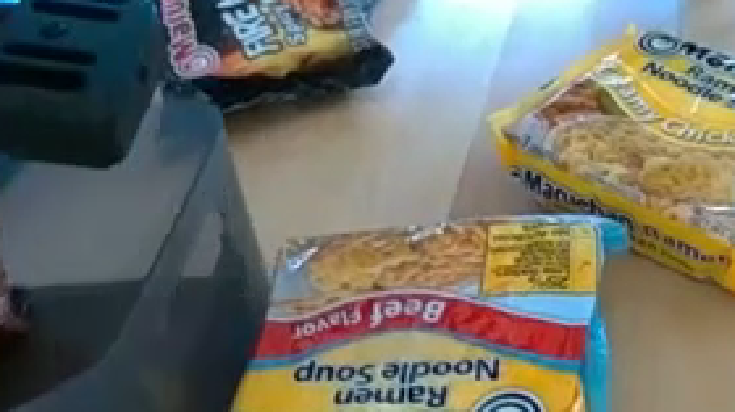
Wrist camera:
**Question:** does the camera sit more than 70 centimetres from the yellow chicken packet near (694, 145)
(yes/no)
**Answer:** No.

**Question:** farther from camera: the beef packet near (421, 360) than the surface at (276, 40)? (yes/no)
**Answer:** No.

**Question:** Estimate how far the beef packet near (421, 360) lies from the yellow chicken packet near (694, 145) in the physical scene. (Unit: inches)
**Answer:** 5.5 inches.

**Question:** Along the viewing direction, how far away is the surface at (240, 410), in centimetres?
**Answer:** 28.4 centimetres.

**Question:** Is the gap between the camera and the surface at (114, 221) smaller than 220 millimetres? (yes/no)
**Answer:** No.

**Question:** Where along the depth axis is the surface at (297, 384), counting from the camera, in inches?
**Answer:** 11.2 inches.

